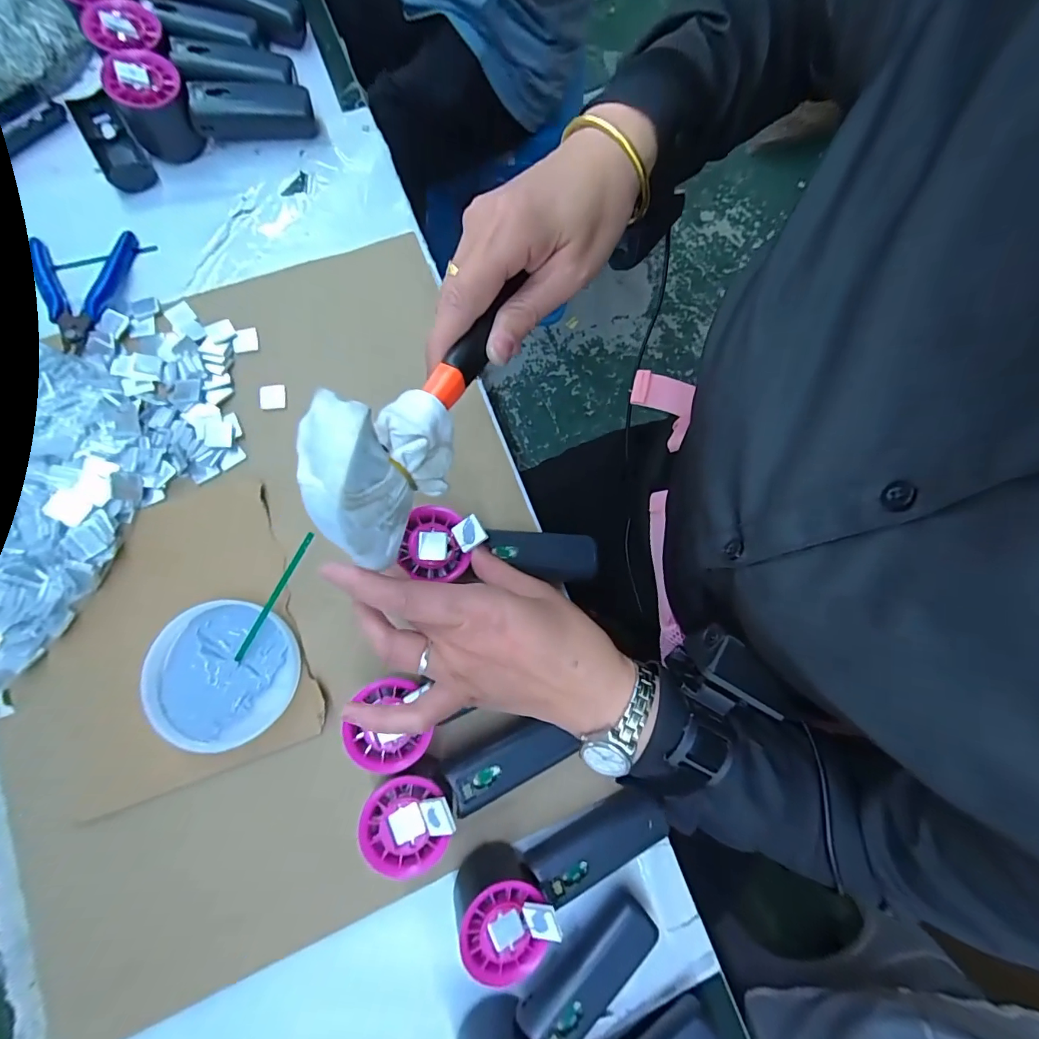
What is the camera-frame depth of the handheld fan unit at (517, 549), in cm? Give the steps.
Edges: (402, 539), (597, 571)
True size parallel to the image plane ≈ 14.5 cm
Size in pixels = √((597 − 402)² + (571 − 539)²) = 198 px
Focal length ≈ 460 px
Depth = focal length × true size / size in pixels = 460 × 14.5 / 198 = 33.7 cm
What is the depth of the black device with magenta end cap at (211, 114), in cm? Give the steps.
Edges: (100, 79), (317, 129)
True size parallel to the image plane ≈ 20.2 cm
Size in pixels = √((317 − 100)² + (129 − 79)²) = 223 px
Depth = focal length × true size / size in pixels = 460 × 20.2 / 223 = 41.7 cm
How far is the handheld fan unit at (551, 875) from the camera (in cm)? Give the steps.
Edges: (642, 795), (466, 971)
True size parallel to the image plane ≈ 17.0 cm
Size in pixels = √((642 − 466)² + (971 − 795)²) = 249 px
Depth = focal length × true size / size in pixels = 460 × 17.0 / 249 = 31.4 cm
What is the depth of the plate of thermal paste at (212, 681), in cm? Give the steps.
Edges: (140, 674), (301, 674)
True size parallel to the image plane ≈ 11.5 cm
Size in pixels = 301 − 140 = 161 px
Depth = focal length × true size / size in pixels = 460 × 11.5 / 161 = 32.9 cm
